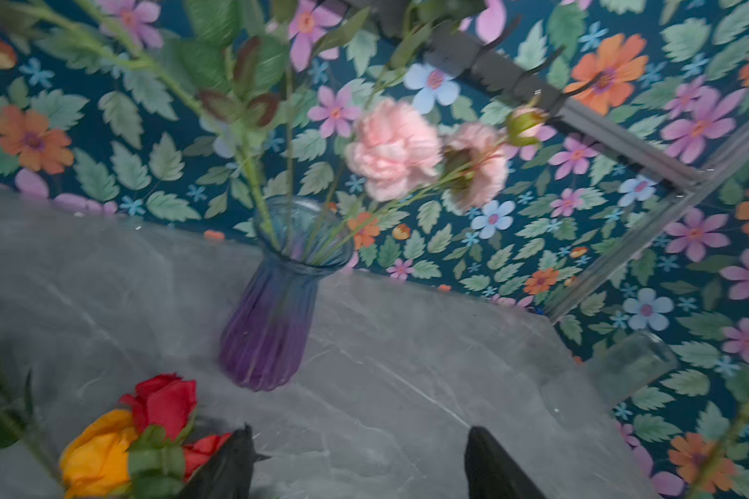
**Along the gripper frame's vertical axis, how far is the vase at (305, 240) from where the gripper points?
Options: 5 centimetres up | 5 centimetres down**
5 centimetres down

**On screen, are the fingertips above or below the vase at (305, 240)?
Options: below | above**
below

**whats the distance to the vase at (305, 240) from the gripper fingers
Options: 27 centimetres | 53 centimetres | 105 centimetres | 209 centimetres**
27 centimetres

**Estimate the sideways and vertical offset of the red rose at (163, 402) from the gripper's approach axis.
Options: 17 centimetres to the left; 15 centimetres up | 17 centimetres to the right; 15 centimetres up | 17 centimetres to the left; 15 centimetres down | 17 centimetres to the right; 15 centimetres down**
17 centimetres to the left; 15 centimetres down

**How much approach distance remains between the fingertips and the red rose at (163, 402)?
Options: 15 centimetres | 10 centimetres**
15 centimetres

